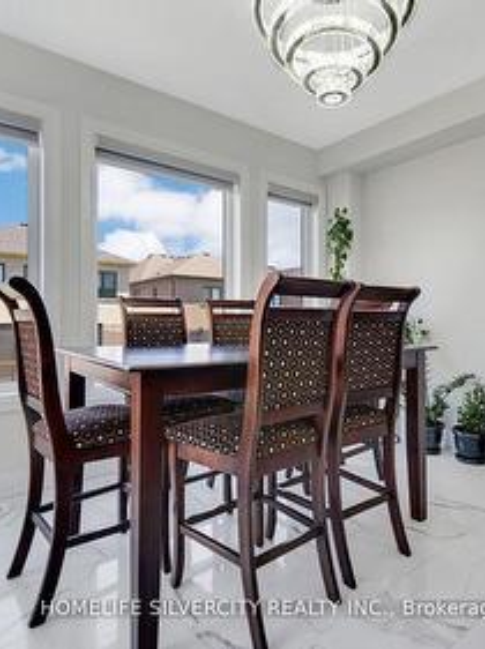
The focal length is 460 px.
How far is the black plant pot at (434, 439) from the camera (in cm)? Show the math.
Endpoints: (436, 420), (435, 455)
Real size ≈ 25.3 cm
Size in the image = √((436 - 435)² + (455 - 420)²) = 35 px
Distance = focal length × real size / size in the image = 460 × 25.3 / 35 = 332.5 cm
